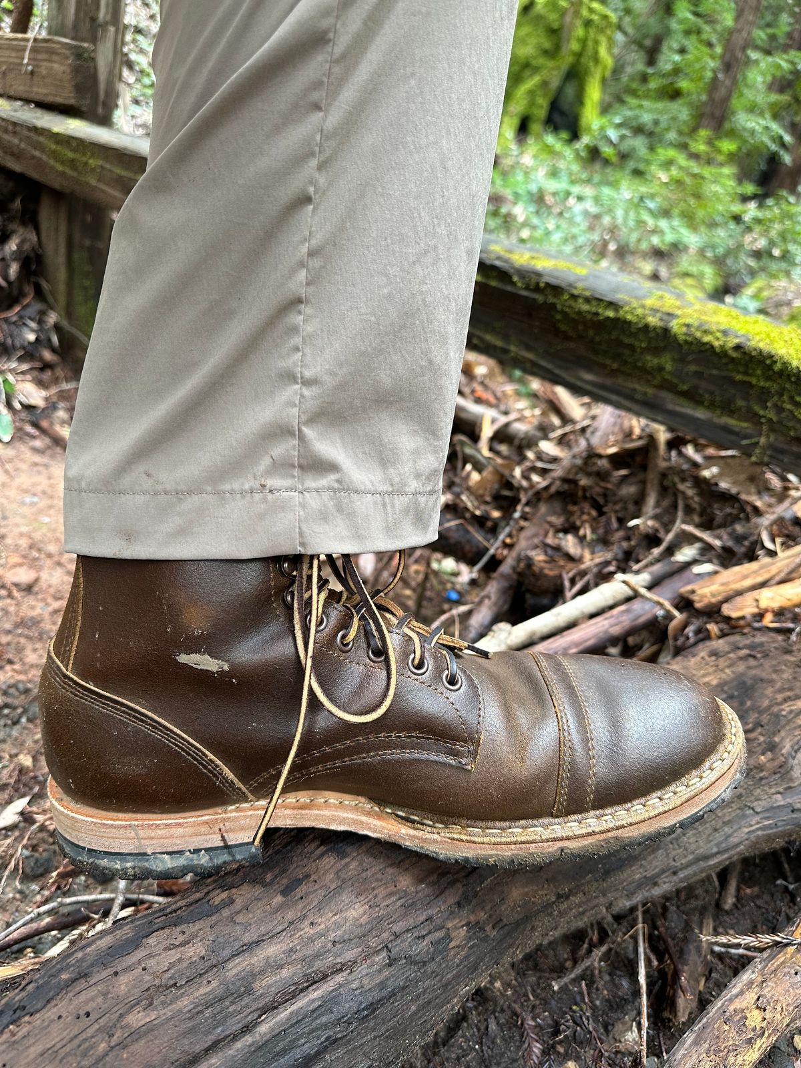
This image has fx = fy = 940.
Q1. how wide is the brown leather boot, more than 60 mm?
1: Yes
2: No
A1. 1: Yes

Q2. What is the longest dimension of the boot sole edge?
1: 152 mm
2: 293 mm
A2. 2: 293 mm

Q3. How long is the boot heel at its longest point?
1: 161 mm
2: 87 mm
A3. 2: 87 mm

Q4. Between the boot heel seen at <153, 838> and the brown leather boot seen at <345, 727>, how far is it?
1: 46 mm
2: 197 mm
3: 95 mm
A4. 3: 95 mm

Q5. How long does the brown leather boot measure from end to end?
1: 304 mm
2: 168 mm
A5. 1: 304 mm

